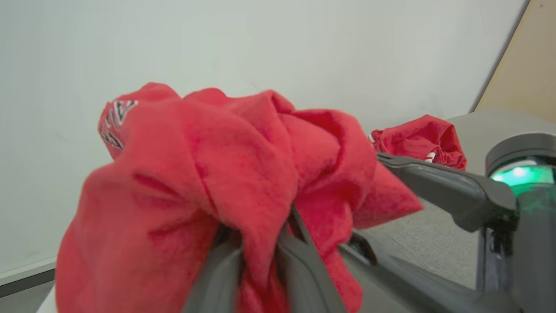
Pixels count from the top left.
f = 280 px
**Question:** From where this photo was taken, how far away is pixel (470, 268) (inches)? Just the number.
**Answer:** 15.8

**Question:** From where this photo was taken, how far away is pixel (360, 152) (inches)? Just the number.
**Answer:** 4.2

**Question:** From where this photo was taken, how far away is pixel (555, 182) (inches)? Just the number.
**Answer:** 5.5

**Question:** From where this photo was taken, how far away is pixel (245, 33) (inches)? Just the number.
**Answer:** 24.8

**Question:** From where this photo was taken, how far away is pixel (340, 100) (inches)? Just the number.
**Answer:** 36.4

**Question:** From where this photo was taken, how far away is pixel (454, 312) (inches)? Just the number.
**Answer:** 3.9

**Question:** I want to know how far pixel (541, 211) is from the camera. Use inches. Just the number.
**Answer:** 5.0

**Question:** Next, the distance between pixel (470, 268) and pixel (555, 182). Use inches. Just the number.
**Answer:** 13.1

